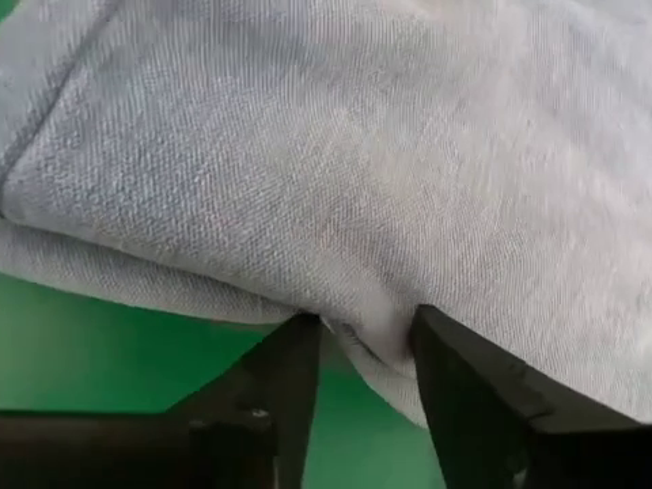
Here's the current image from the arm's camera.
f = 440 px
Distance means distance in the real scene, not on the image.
<question>Give an estimate of the distance between pixel (602, 264) and pixel (83, 171).</question>
<answer>approx. 143mm</answer>
<question>Depth estimate for pixel (602, 264), please.</question>
<answer>approx. 136mm</answer>
<question>Could you figure out which of pixel (83, 171) and pixel (387, 355) is farther away?</question>
<answer>pixel (387, 355)</answer>
<question>What depth does the camera see pixel (306, 159) at?</question>
<answer>approx. 96mm</answer>
